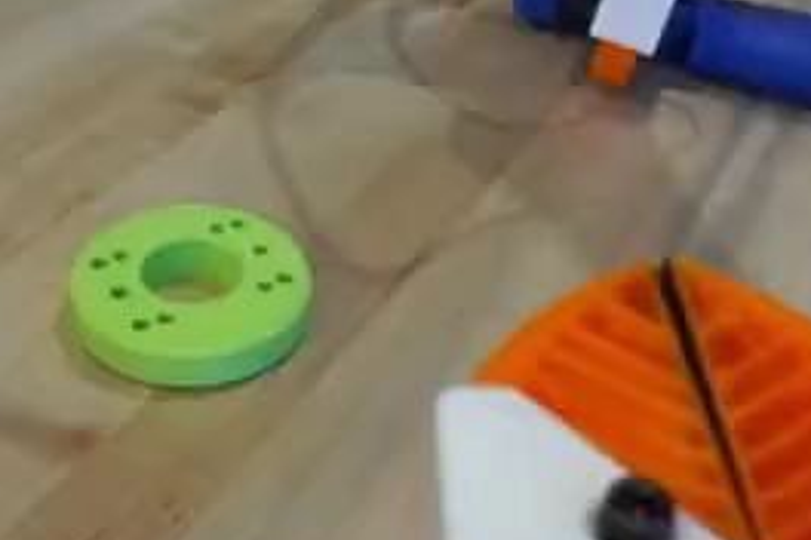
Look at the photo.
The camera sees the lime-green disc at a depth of 43.3 centimeters.
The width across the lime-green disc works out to 8.5 centimeters.
